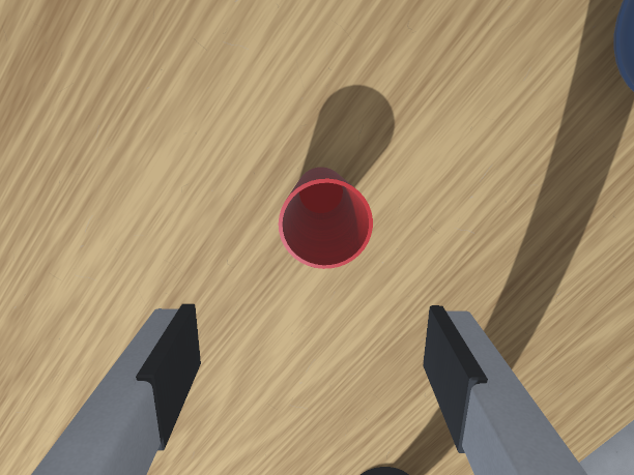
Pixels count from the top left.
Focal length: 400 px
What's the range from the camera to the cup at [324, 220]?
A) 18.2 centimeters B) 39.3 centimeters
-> B
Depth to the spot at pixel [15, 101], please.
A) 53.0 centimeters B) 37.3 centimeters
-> B
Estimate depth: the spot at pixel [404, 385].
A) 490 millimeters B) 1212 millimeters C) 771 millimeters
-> A
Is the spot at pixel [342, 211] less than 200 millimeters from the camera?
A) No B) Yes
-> A
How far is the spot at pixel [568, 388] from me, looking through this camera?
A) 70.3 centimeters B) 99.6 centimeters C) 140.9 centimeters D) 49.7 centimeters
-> D
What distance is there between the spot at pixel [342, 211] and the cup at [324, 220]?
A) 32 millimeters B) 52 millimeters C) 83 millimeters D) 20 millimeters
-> D
